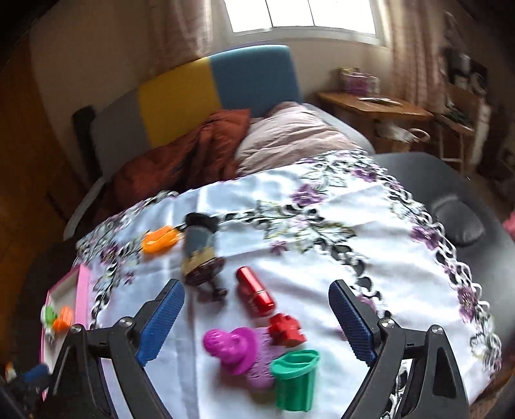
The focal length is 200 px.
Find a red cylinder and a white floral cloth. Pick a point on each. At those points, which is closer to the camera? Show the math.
Red cylinder: pixel (256, 291), depth ≈ 22.3 cm
White floral cloth: pixel (322, 258), depth ≈ 26.0 cm
Comparison: 22.3 < 26.0
Closer: red cylinder
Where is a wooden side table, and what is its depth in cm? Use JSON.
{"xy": [373, 107], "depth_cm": 65.0}
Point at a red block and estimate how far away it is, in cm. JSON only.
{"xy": [286, 329], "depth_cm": 17.1}
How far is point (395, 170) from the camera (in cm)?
35.8
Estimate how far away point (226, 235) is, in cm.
32.3
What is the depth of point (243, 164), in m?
0.569
